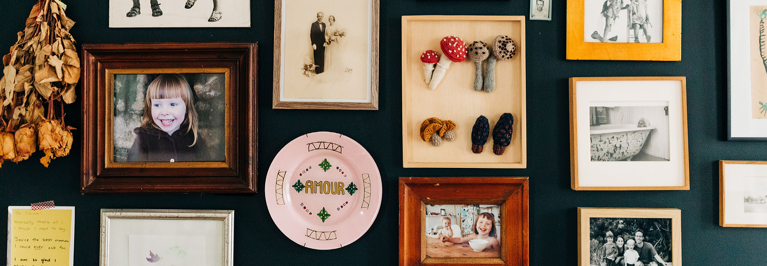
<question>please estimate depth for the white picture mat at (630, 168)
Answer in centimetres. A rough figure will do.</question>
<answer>78 centimetres</answer>
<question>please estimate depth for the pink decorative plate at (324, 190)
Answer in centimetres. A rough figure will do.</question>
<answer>80 centimetres</answer>
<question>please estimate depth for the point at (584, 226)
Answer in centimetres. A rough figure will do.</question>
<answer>78 centimetres</answer>
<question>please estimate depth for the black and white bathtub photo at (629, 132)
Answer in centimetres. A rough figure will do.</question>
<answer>78 centimetres</answer>
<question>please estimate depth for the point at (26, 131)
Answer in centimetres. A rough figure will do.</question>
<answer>74 centimetres</answer>
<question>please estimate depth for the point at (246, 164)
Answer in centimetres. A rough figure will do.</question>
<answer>78 centimetres</answer>
